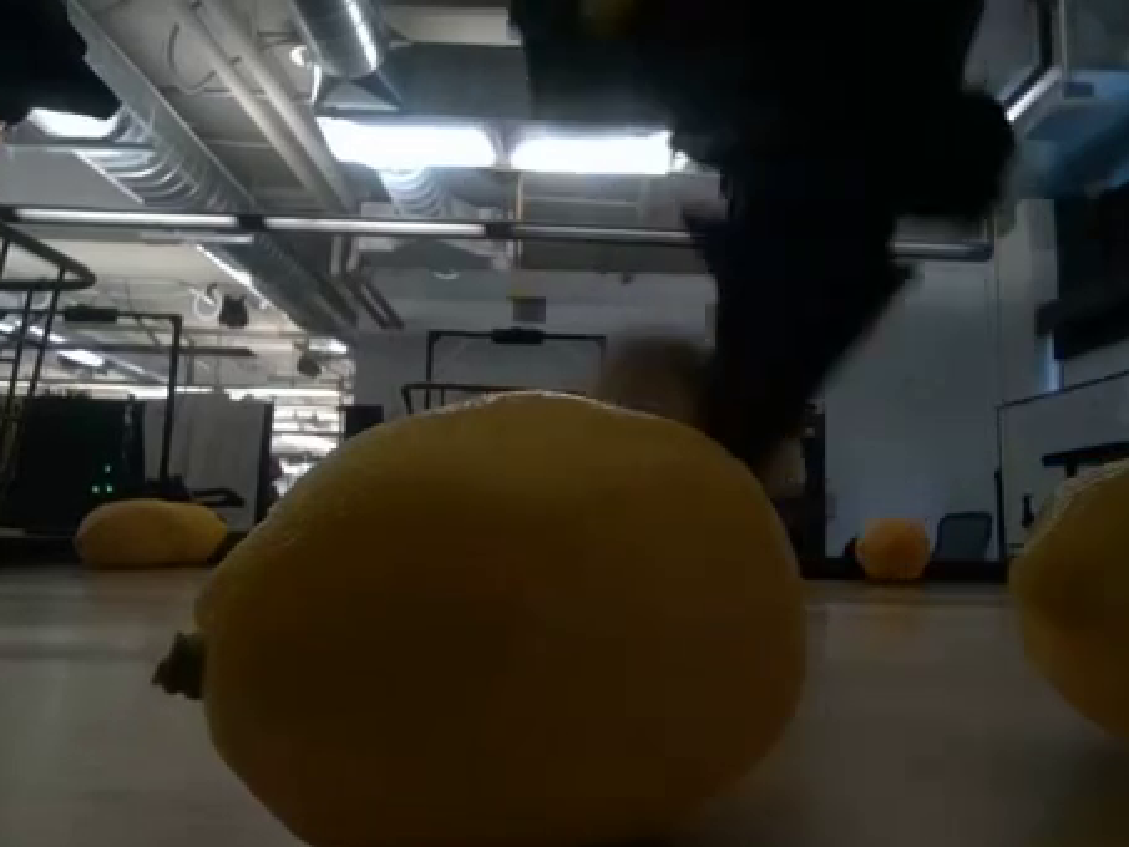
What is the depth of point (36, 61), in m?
0.33
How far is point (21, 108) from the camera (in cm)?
38.8
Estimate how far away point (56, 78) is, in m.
0.33
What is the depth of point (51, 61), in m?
0.33
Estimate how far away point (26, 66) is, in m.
0.33
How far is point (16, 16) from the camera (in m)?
0.28
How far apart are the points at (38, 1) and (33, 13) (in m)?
0.08
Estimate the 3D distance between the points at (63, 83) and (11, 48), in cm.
2.9
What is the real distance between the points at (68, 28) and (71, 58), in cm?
8.5
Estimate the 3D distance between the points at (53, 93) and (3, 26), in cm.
5.1
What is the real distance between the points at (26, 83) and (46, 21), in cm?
6.0
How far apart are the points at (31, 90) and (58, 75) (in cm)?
1.2
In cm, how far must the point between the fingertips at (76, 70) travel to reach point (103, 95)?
2.2
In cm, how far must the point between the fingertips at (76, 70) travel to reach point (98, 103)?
2.2
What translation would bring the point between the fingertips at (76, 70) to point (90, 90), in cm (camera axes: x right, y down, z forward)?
-0.7, -0.2, 2.1
